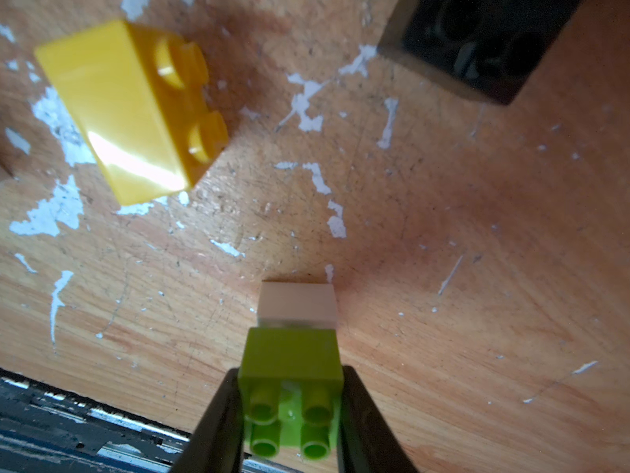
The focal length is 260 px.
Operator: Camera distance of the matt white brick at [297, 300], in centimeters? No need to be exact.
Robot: 11 cm
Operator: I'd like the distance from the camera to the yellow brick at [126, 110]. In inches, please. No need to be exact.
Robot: 2 in
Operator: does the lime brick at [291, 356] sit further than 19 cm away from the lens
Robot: No
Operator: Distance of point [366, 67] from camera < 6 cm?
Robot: No
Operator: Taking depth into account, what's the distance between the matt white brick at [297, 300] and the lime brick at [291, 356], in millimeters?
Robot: 24 mm
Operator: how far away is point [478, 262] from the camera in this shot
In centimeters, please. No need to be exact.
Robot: 12 cm
